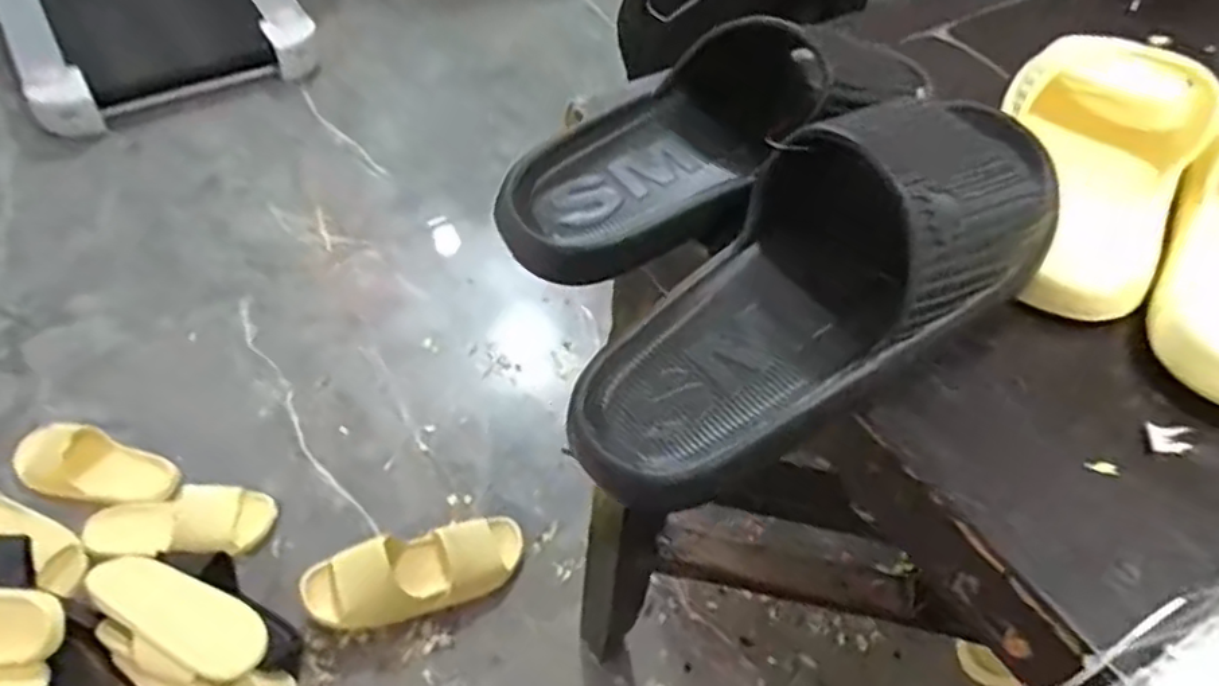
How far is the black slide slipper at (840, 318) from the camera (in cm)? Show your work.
Opposite edges: (567, 445), (1027, 128)
Actual size parallel to the image plane ≈ 24.5 cm
Size in pixels = sqrt((1027 - 567)^2 + (445 - 128)^2) = 559 px
Focal length ≈ 830 px
Distance = focal length * actual size / size in pixels = 830 * 24.5 / 559 = 36.4 cm
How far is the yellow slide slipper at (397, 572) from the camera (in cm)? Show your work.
Opposite edges: (301, 600), (524, 545)
Actual size parallel to the image plane ≈ 32.0 cm
Size in pixels = sqrt((524 - 301)^2 + (600 - 545)^2) = 230 px
Distance = focal length * actual size / size in pixels = 830 * 32.0 / 230 = 115.5 cm
